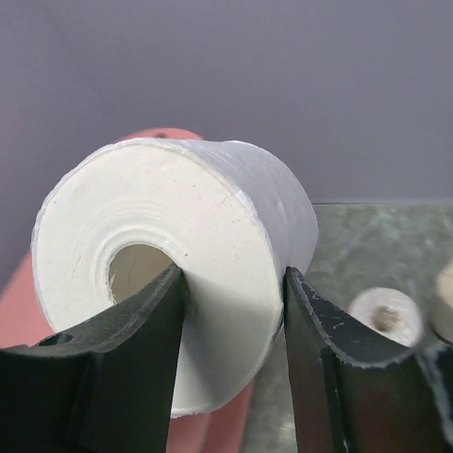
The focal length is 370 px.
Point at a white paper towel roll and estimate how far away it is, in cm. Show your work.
Location: (196, 236)
Opposite edges: (68, 173), (278, 326)
Apparent size = √((278 − 68)² + (326 − 173)²) = 260 px
Physical size ≈ 9.9 cm
Depth = focal length × physical size / apparent size = 370 × 9.9 / 260 = 14.1 cm
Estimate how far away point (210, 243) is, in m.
0.132
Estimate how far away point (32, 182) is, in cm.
47.2
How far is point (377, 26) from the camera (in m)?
0.483
